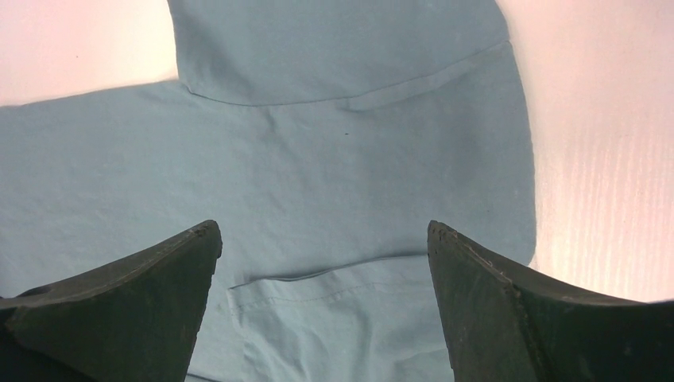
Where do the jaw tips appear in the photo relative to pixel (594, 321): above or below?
above
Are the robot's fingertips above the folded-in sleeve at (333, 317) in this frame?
yes
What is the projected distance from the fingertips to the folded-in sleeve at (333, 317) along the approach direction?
1.3 centimetres
